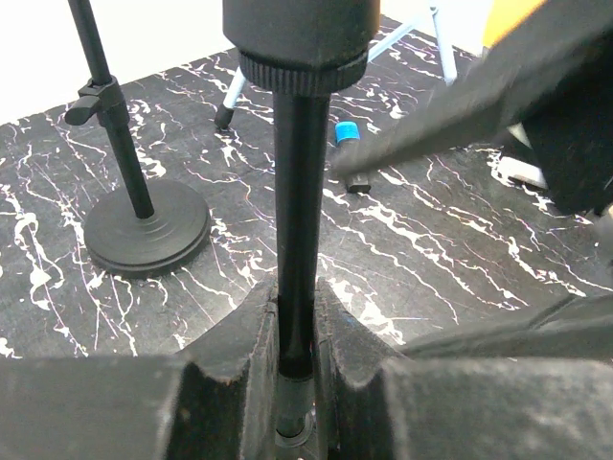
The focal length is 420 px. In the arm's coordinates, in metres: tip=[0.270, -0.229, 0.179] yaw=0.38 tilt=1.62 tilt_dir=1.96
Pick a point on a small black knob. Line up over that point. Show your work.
Small black knob: at (85, 105)
Going straight down, the gripper lands at: (283, 432)
Error right in the picture ≈ -0.133 m
Error up in the picture ≈ 0.145 m
Picture right, in the arm's axes = (cos(yaw), sin(yaw)) = (cos(0.38), sin(0.38)) = (0.929, 0.371)
Picture up, in the arm's axes = (-sin(yaw), cos(yaw)) = (-0.371, 0.929)
Move = error right * picture right + error up * picture up = -0.133 * (0.929, 0.371) + 0.145 * (-0.371, 0.929) = (-0.177, 0.085) m
Target = tip + move = (0.270, -0.229) + (-0.177, 0.085) = (0.093, -0.144) m
Length of the move = sqrt((-0.177)^2 + 0.085^2) = 0.196 m
Lined up to begin with (within 0.02 m)? 0.196 >= 0.02, so no
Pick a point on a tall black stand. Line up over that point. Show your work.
Tall black stand: at (145, 239)
Going straight down, the gripper lands at: (283, 432)
Error right in the picture ≈ -0.124 m
Error up in the picture ≈ 0.148 m
Picture right, in the arm's axes = (cos(yaw), sin(yaw)) = (cos(0.38), sin(0.38)) = (0.929, 0.371)
Picture up, in the arm's axes = (-sin(yaw), cos(yaw)) = (-0.371, 0.929)
Move = error right * picture right + error up * picture up = -0.124 * (0.929, 0.371) + 0.148 * (-0.371, 0.929) = (-0.170, 0.091) m
Target = tip + move = (0.270, -0.229) + (-0.170, 0.091) = (0.100, -0.138) m
Length of the move = sqrt((-0.170)^2 + 0.091^2) = 0.193 m
Lined up to begin with (within 0.02 m)? 0.193 >= 0.02, so no
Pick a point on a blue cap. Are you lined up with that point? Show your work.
Blue cap: at (345, 126)
Going straight down, the gripper lands at: (283, 432)
Error right in the picture ≈ 0.060 m
Error up in the picture ≈ 0.330 m
Picture right, in the arm's axes = (cos(yaw), sin(yaw)) = (cos(0.38), sin(0.38)) = (0.929, 0.371)
Picture up, in the arm's axes = (-sin(yaw), cos(yaw)) = (-0.371, 0.929)
Move = error right * picture right + error up * picture up = 0.060 * (0.929, 0.371) + 0.330 * (-0.371, 0.929) = (-0.067, 0.329) m
Target = tip + move = (0.270, -0.229) + (-0.067, 0.329) = (0.203, 0.100) m
Length of the move = sqrt((-0.067)^2 + 0.329^2) = 0.336 m
Lined up (within 0.02 m)? 0.336 >= 0.02, so no
